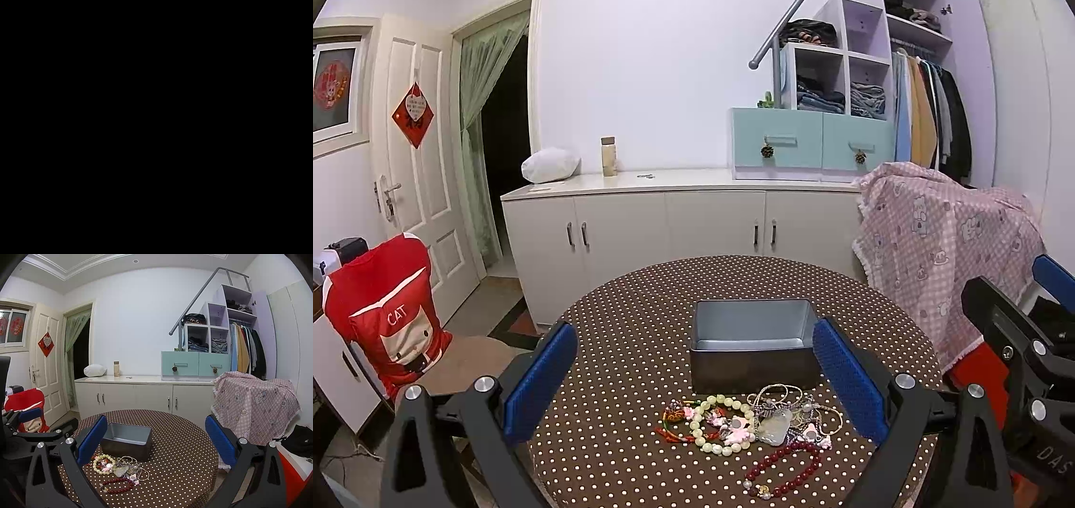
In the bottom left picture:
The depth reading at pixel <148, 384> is 113 centimetres.
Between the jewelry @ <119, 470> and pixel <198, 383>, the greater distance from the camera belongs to pixel <198, 383>.
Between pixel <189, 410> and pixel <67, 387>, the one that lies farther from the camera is pixel <67, 387>.
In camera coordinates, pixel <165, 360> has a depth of 117 centimetres.
